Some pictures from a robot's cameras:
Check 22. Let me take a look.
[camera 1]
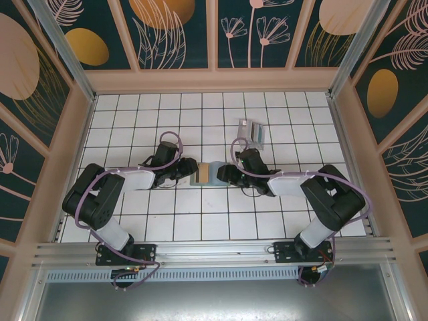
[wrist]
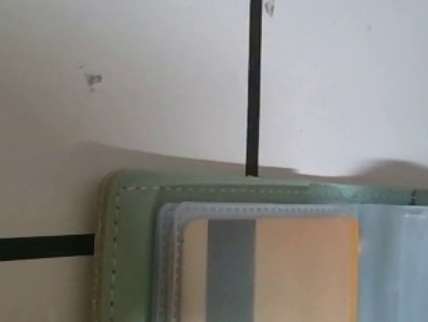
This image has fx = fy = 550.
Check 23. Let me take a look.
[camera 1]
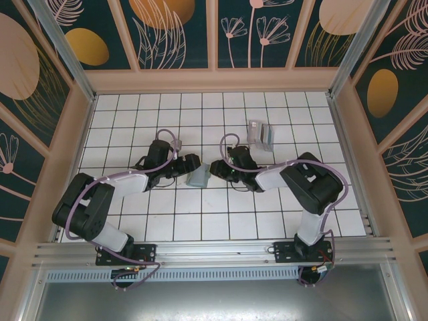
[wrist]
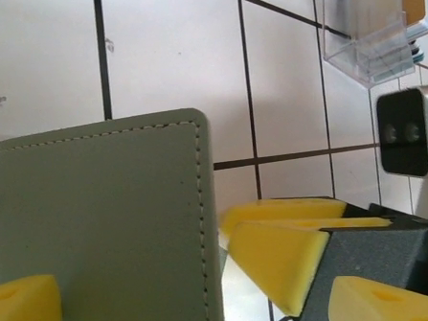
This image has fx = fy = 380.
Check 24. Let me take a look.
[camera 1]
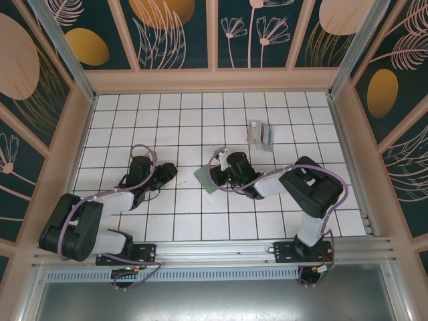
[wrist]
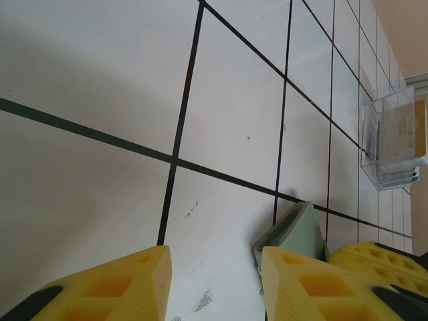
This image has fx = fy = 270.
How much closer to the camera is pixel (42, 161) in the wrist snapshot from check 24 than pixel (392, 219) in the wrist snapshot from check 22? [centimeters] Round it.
5 centimeters
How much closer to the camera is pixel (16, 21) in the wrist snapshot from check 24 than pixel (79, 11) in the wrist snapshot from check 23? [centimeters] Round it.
5 centimeters
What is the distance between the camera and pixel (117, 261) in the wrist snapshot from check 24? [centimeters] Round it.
8 centimeters
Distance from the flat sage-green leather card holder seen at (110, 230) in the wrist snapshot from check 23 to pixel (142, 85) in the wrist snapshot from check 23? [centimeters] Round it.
10 centimeters
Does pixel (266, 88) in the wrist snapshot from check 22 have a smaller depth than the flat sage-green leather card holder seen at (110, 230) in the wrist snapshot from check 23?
no
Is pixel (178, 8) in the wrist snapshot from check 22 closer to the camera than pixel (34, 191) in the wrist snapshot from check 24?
no
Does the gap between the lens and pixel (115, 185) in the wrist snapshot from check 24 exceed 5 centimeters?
yes
